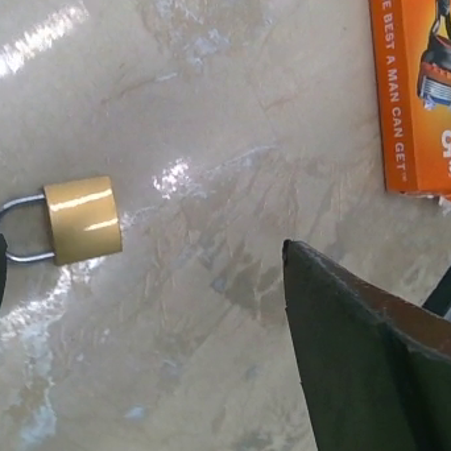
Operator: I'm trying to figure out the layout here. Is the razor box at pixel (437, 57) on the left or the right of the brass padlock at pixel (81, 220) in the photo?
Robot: Right.
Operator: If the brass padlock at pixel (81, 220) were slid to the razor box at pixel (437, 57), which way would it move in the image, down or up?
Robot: Up.
